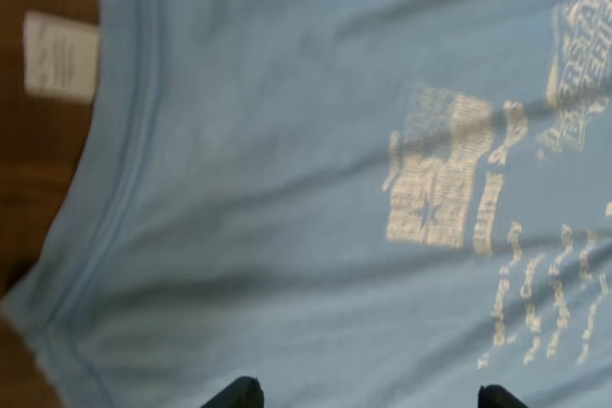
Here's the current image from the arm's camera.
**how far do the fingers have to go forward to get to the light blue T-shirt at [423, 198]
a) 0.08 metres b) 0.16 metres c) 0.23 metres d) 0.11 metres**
b)

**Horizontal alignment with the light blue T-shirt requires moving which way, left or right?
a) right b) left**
a)

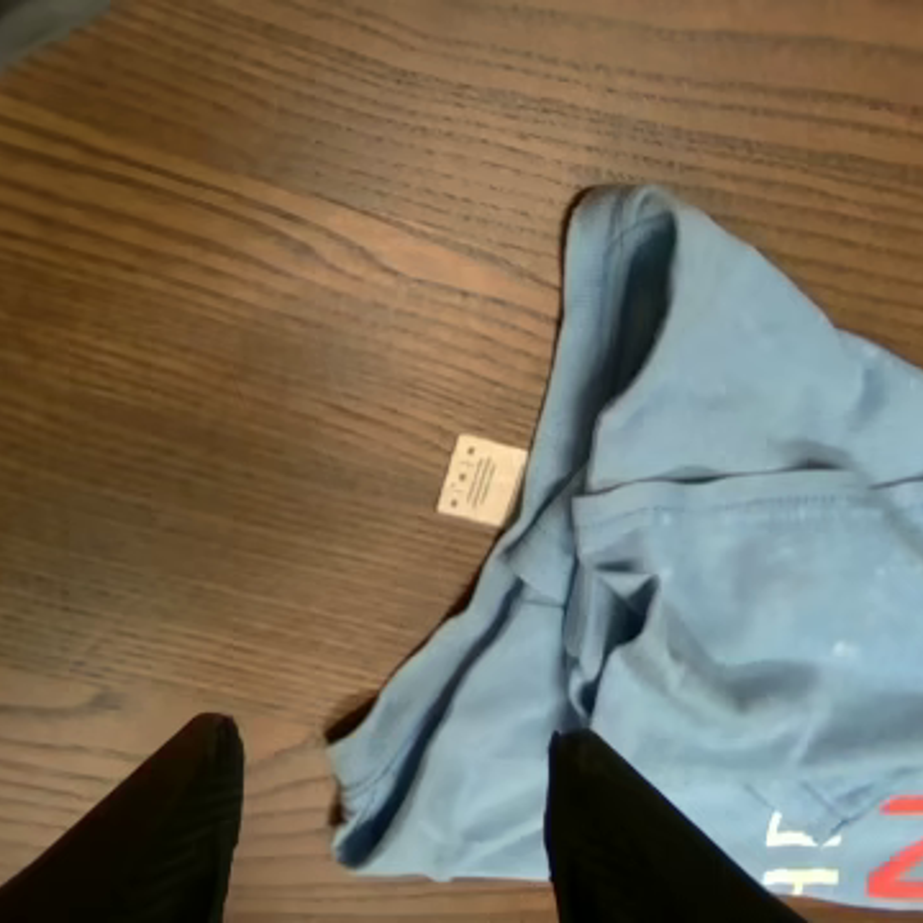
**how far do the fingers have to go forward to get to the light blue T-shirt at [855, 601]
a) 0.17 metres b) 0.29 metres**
a)

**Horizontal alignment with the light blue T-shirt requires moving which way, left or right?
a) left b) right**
b)

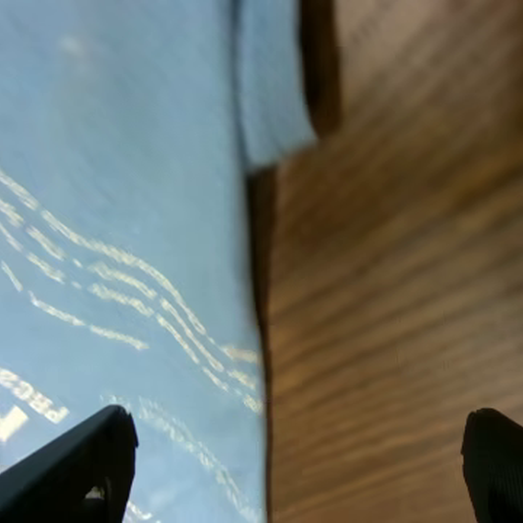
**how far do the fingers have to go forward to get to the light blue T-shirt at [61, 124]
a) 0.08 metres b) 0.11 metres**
a)

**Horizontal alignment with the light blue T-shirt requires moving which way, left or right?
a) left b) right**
a)

